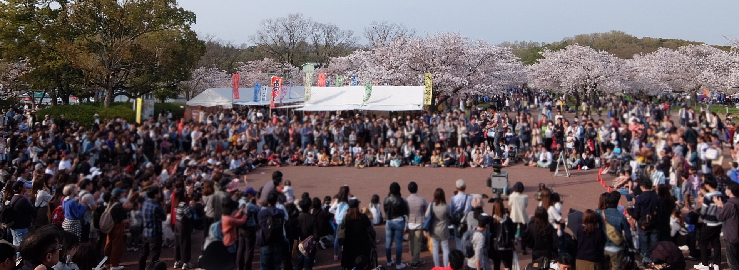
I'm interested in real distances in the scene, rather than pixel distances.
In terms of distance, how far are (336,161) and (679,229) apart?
987 cm

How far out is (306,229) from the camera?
6426 mm

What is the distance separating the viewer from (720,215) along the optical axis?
20.0 feet

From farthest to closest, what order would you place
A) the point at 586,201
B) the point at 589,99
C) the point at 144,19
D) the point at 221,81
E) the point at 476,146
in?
1. the point at 221,81
2. the point at 589,99
3. the point at 144,19
4. the point at 476,146
5. the point at 586,201

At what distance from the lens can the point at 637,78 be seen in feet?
142

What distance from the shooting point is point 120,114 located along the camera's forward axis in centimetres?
2434

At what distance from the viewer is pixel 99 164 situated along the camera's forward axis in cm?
1245

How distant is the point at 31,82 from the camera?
2684 centimetres

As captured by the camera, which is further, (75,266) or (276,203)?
(276,203)

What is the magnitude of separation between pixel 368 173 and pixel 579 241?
8799 millimetres

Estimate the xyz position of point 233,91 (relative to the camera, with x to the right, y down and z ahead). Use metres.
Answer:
(-6.72, -2.12, 25.16)

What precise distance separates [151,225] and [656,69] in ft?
152

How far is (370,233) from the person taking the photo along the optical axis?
628cm

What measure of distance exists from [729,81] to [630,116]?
20638 millimetres

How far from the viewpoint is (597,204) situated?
33.6 feet

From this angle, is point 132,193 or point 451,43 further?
point 451,43

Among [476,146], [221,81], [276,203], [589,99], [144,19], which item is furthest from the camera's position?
[221,81]

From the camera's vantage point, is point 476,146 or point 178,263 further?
point 476,146

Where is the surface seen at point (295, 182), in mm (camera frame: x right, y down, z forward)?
(-1906, 1216, 13031)

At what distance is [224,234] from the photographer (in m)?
6.53

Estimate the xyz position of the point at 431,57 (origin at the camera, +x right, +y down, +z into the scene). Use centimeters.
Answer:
(360, -450, 2953)

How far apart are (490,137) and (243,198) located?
10.0 m

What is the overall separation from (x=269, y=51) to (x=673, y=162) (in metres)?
55.3
